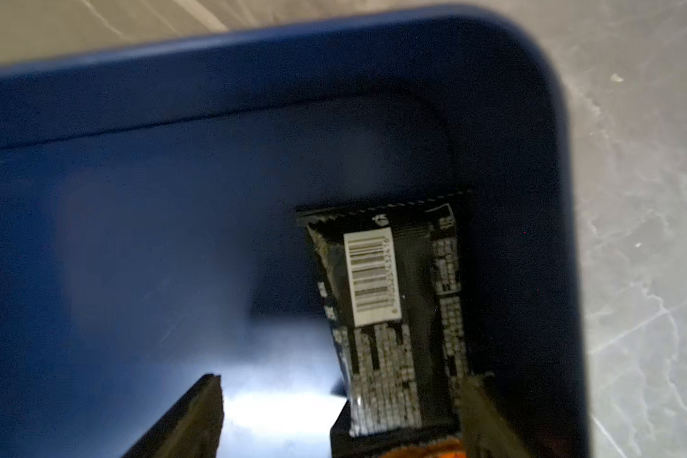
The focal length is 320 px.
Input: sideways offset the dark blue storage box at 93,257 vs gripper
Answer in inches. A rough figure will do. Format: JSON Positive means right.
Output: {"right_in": -3}
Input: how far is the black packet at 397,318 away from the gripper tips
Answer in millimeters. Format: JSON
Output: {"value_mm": 28}
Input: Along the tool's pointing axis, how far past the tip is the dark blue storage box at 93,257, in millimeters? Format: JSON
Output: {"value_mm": 28}
